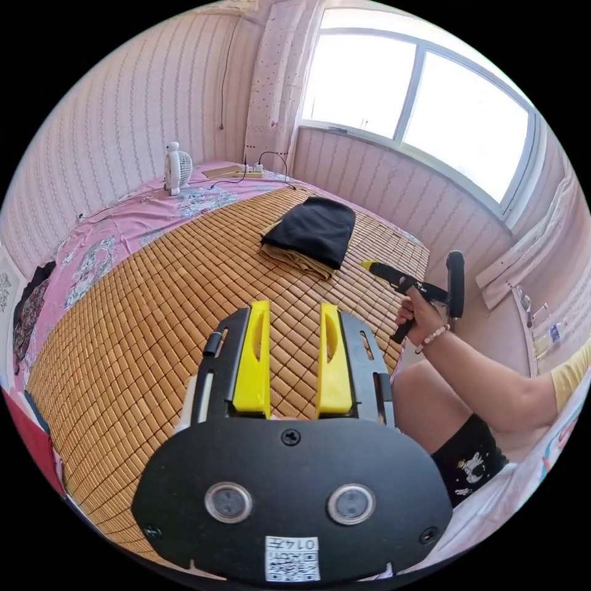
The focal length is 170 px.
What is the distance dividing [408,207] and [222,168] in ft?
5.79

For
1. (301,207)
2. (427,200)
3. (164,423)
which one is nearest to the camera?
(164,423)

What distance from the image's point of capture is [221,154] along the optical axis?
1.50m

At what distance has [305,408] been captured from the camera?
35.2cm

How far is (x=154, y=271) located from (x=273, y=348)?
0.54m

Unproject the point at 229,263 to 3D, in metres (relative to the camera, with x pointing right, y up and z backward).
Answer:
(-0.242, 0.134, -0.581)

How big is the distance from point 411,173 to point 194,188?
175.2 cm

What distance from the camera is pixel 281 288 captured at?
0.54 meters

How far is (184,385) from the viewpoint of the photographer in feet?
1.09

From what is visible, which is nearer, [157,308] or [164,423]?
[164,423]

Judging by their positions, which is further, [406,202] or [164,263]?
[406,202]

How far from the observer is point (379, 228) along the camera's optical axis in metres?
0.88

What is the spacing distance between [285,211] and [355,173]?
111.6 centimetres

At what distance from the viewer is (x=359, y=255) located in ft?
2.28

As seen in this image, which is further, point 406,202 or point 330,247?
point 406,202

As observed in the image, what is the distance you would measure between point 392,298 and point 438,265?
4.568ft

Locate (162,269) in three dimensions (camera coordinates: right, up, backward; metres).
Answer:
(-0.504, 0.120, -0.526)

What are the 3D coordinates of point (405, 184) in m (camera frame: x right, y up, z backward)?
(0.956, 1.029, -1.150)

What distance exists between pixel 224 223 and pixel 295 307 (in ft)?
1.83

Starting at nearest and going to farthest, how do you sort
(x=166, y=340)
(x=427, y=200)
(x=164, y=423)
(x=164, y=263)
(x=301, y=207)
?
(x=164, y=423), (x=166, y=340), (x=164, y=263), (x=301, y=207), (x=427, y=200)

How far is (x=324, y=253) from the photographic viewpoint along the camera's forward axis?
578mm

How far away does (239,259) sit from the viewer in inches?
23.55

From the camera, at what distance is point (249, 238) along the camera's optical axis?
2.223ft
